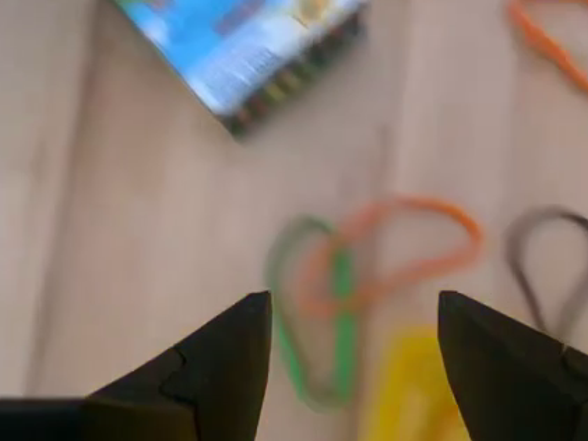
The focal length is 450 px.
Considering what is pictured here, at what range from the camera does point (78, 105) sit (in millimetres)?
204

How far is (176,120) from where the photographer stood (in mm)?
199

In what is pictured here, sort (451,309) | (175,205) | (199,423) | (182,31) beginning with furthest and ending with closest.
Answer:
(175,205) → (182,31) → (451,309) → (199,423)

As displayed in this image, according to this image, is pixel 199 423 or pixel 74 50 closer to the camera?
pixel 199 423

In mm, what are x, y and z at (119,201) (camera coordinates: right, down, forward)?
(-74, -8, 197)

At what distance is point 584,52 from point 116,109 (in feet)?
0.663

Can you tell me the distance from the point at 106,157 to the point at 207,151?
0.044 meters

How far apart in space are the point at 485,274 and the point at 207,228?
11.6cm

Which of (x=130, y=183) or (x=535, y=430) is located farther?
(x=130, y=183)

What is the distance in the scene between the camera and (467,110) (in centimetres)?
18.8

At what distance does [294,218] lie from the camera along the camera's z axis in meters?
0.189

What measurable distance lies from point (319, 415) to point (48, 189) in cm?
15.0

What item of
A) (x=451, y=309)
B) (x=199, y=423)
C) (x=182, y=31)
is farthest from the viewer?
(x=182, y=31)

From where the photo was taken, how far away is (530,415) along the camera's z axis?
6.6 cm

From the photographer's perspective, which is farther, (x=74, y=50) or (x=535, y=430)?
(x=74, y=50)

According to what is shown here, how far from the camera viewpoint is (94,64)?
0.206 metres

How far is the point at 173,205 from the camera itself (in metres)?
0.194

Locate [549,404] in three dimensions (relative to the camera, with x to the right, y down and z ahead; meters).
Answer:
(0.036, 0.026, 0.061)

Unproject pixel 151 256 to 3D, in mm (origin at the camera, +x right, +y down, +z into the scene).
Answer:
(-60, 15, 193)

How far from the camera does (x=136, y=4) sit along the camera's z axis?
176 mm

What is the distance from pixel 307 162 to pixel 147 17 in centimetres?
8.2

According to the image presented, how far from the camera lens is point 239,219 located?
0.627 feet
